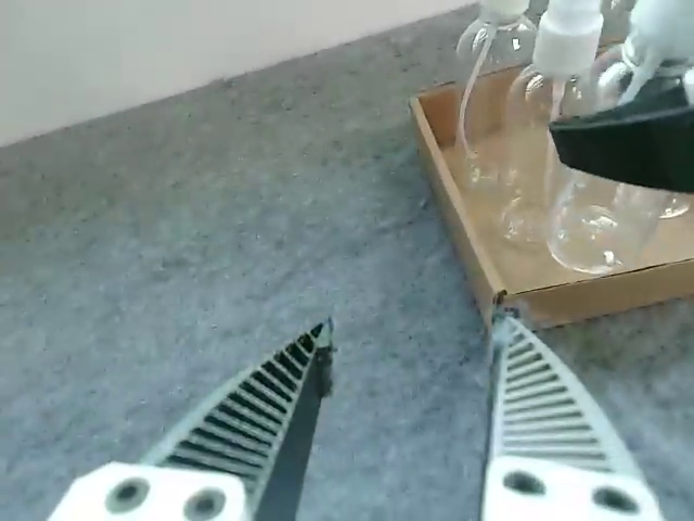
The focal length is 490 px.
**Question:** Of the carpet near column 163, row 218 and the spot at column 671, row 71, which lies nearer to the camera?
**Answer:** Of the carpet near column 163, row 218 and the spot at column 671, row 71, the lower depth value goes to the spot at column 671, row 71.

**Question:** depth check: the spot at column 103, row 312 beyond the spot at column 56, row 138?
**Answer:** no

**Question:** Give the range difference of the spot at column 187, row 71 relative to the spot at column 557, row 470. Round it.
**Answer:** Relative to the spot at column 557, row 470, the spot at column 187, row 71 is further back by 34 centimeters.

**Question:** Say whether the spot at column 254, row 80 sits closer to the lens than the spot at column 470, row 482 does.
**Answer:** no

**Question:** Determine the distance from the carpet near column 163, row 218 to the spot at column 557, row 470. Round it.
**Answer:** The straight-line distance between the carpet near column 163, row 218 and the spot at column 557, row 470 is 31 centimeters.

